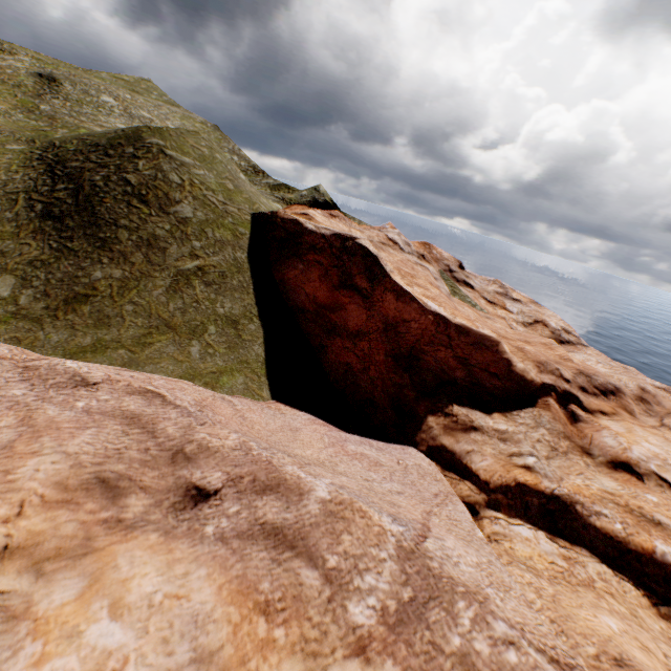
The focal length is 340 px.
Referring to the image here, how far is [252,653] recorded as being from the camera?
8.30 metres

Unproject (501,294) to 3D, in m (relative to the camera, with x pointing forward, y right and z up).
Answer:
(39.94, 19.78, 4.93)

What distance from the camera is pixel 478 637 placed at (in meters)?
9.16

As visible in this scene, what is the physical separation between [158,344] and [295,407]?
27.4ft

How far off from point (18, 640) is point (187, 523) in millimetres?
4075

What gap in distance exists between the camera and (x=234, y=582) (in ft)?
31.0

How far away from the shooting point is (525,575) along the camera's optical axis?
14492 millimetres

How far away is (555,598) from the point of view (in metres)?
13.3

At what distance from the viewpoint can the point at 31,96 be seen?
124 feet

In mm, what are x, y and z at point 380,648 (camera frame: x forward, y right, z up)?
(8703, 1156, -8118)

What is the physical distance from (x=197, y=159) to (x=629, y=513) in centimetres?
3619

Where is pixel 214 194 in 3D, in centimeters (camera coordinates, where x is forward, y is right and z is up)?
(2562, -925, 1077)

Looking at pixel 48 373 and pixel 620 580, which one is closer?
pixel 48 373

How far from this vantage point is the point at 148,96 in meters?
63.8

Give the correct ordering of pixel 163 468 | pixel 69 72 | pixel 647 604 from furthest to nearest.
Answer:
1. pixel 69 72
2. pixel 647 604
3. pixel 163 468

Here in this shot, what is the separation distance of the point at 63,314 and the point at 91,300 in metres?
1.41

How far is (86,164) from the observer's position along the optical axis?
75.6 feet

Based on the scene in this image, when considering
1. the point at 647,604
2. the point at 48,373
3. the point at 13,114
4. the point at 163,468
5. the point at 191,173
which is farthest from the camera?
the point at 13,114

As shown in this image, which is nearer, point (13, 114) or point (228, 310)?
point (228, 310)

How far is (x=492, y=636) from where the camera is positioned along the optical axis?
30.2 ft

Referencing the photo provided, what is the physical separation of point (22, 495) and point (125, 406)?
163 inches

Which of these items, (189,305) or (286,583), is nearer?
(286,583)

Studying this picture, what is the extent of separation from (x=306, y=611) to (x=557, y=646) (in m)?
7.38
